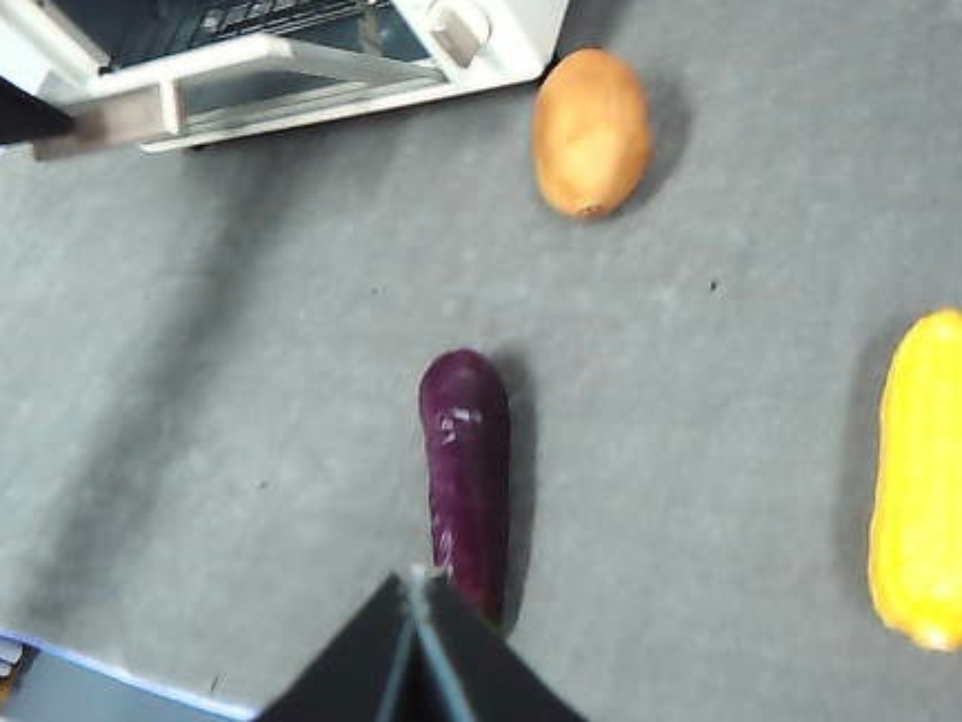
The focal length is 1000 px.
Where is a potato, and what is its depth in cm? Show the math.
Pixel: (592, 132)
Edge pixels: (592, 47), (592, 218)
Size in pixels = 218 - 47 = 171 px
True size ≈ 8.9 cm
Distance = focal length * true size / size in pixels = 1000 * 8.9 / 171 = 52.0 cm
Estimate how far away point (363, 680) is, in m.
0.098
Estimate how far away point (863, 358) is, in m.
0.428
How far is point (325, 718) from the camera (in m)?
0.090
